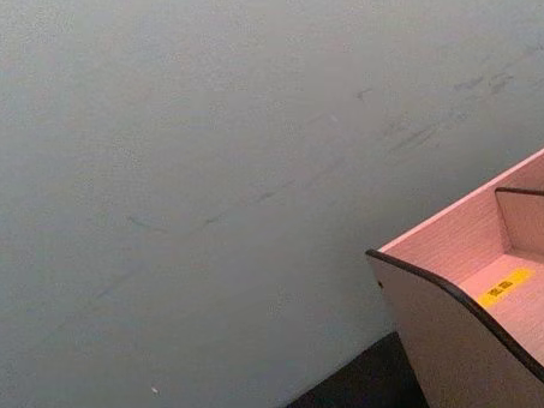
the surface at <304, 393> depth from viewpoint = 44.9 cm
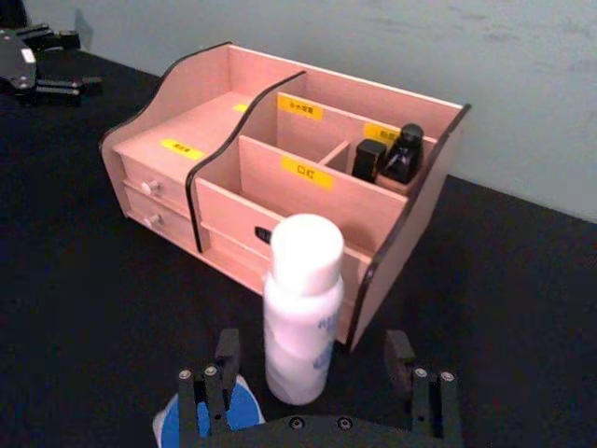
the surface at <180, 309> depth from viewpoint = 31.3 cm
